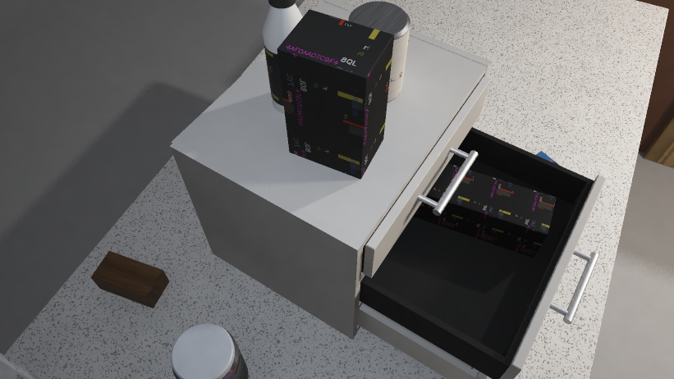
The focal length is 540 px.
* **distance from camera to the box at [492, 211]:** 74.1 cm
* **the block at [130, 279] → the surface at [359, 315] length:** 35.3 cm
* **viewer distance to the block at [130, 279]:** 82.4 cm
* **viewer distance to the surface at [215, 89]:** 202.5 cm
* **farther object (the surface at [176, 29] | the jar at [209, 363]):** the surface at [176, 29]
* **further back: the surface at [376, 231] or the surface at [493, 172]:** the surface at [493, 172]
